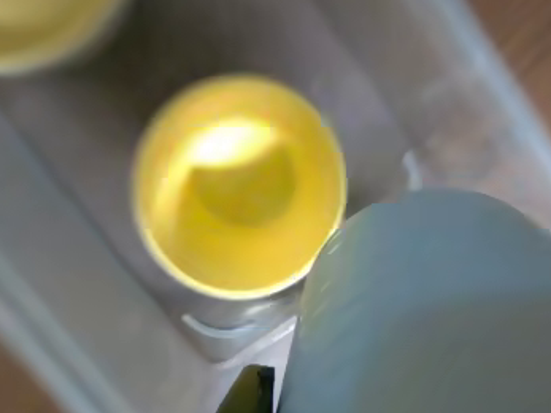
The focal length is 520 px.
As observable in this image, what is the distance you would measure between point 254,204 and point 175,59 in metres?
0.08

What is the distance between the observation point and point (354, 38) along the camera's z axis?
26.2cm

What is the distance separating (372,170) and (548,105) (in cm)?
9.8

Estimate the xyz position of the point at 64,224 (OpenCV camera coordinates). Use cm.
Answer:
(-11.0, 1.0, 26.8)

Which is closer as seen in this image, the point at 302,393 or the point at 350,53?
the point at 302,393

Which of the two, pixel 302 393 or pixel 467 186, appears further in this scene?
pixel 467 186

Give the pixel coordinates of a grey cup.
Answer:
(477, 353)

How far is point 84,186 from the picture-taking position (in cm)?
26.6

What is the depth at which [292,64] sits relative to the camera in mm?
262

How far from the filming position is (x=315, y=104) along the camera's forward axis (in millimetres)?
265

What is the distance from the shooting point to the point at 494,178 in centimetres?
27.1

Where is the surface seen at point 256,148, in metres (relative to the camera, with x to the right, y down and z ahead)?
(-0.009, -0.028, 0.252)

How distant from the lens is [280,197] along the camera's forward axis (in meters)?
0.25

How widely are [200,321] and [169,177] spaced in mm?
95

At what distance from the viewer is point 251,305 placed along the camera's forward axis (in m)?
0.28

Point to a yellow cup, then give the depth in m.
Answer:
(240, 186), 0.254 m

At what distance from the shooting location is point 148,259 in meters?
0.27

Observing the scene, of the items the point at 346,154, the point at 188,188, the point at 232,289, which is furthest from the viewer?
the point at 346,154

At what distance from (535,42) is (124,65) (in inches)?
8.29
